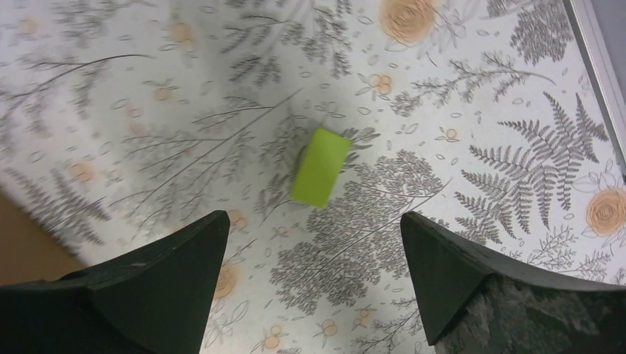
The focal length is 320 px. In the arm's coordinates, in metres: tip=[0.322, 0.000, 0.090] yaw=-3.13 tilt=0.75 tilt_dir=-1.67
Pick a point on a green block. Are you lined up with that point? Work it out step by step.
Green block: at (319, 167)
Where the gripper would land, going straight down: (305, 195)
Error right in the picture ≈ 0.009 m
Error up in the picture ≈ 0.019 m
Picture right, in the arm's axes = (cos(yaw), sin(yaw)) = (cos(-3.13), sin(-3.13)) = (-1.000, -0.012)
Picture up, in the arm's axes = (-sin(yaw), cos(yaw)) = (0.012, -1.000)
Move = error right × picture right + error up × picture up = 0.009 × (-1.000, -0.012) + 0.019 × (0.012, -1.000) = (-0.009, -0.019) m
Goal = tip + move = (0.322, 0.000) + (-0.009, -0.019) = (0.313, -0.019) m
Length of the move = √((-0.009)² + (-0.019)²) = 0.021 m
Lined up (within 0.02 m)? 0.021 ≥ 0.02, so no
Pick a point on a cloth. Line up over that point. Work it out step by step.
Cloth: at (480, 147)
Where the gripper would land, going straight down: (305, 195)
Error right in the picture ≈ 0.139 m
Error up in the picture ≈ 0.029 m
Picture right, in the arm's axes = (cos(yaw), sin(yaw)) = (cos(-3.13), sin(-3.13)) = (-1.000, -0.012)
Picture up, in the arm's axes = (-sin(yaw), cos(yaw)) = (0.012, -1.000)
Move = error right × picture right + error up × picture up = 0.139 × (-1.000, -0.012) + 0.029 × (0.012, -1.000) = (-0.139, -0.031) m
Goal = tip + move = (0.322, 0.000) + (-0.139, -0.031) = (0.183, -0.031) m
Length of the move = √((-0.139)² + (-0.031)²) = 0.142 m
Lined up before the move (within 0.02 m)? 0.142 ≥ 0.02, so no
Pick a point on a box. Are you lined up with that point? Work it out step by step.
Box: at (21, 247)
Where the gripper would land, going straight down: (305, 195)
Error right in the picture ≈ -0.177 m
Error up in the picture ≈ -0.029 m
Picture right, in the arm's axes = (cos(yaw), sin(yaw)) = (cos(-3.13), sin(-3.13)) = (-1.000, -0.012)
Picture up, in the arm's axes = (-sin(yaw), cos(yaw)) = (0.012, -1.000)
Move = error right × picture right + error up × picture up = -0.177 × (-1.000, -0.012) + (-0.029) × (0.012, -1.000) = (0.177, 0.031) m
Goal = tip + move = (0.322, 0.000) + (0.177, 0.031) = (0.499, 0.031) m
Length of the move = √(0.177² + 0.031²) = 0.180 m
Lined up (within 0.02 m)? 0.180 ≥ 0.02, so no
